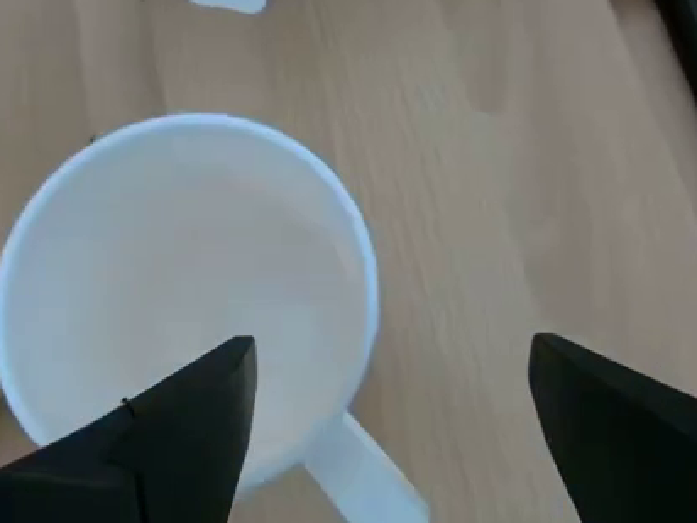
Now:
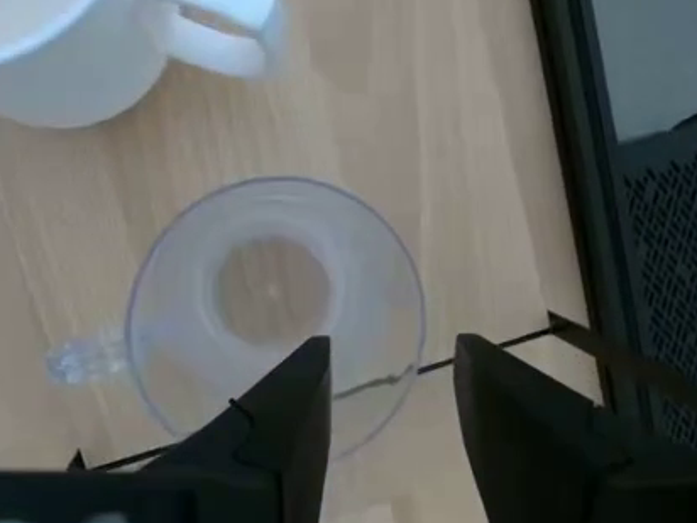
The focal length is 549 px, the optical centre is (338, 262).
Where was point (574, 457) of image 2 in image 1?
on the gripper
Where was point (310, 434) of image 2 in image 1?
on the gripper
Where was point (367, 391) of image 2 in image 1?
out of view
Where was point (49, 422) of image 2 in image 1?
out of view
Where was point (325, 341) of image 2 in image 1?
on the gripper
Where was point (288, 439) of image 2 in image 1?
on the gripper
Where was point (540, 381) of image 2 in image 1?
on the gripper
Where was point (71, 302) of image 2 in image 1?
out of view
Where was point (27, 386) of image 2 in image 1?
out of view
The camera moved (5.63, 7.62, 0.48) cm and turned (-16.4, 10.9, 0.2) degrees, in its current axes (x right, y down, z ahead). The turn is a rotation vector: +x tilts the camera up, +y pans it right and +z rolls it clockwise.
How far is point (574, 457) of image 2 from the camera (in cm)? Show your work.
In image 1: it moves with the camera, so can't triangulate
Depth by eye ≈ 6.1 cm
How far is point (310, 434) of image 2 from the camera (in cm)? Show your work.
In image 1: it moves with the camera, so can't triangulate
Depth by eye ≈ 7.7 cm
